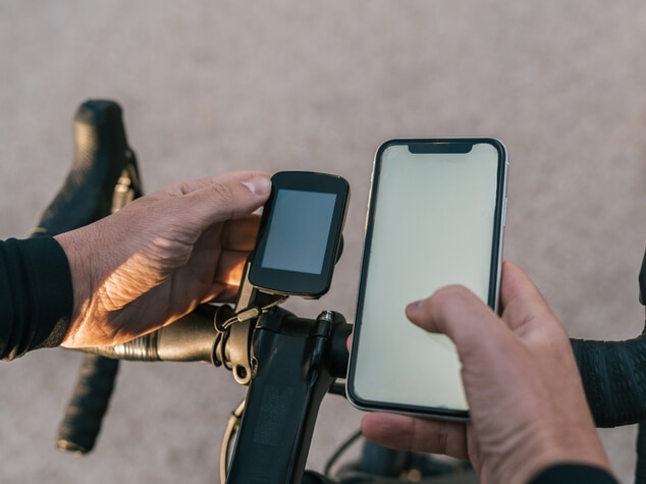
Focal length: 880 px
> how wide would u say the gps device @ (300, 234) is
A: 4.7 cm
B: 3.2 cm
A
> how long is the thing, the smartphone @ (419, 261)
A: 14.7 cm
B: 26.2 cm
A
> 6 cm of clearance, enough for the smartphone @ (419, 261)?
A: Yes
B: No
B
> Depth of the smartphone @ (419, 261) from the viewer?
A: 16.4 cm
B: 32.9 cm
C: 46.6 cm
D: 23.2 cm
C
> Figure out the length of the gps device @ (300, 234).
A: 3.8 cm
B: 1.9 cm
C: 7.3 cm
C
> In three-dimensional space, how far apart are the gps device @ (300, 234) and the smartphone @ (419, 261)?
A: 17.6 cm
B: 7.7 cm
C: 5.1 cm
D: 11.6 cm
B
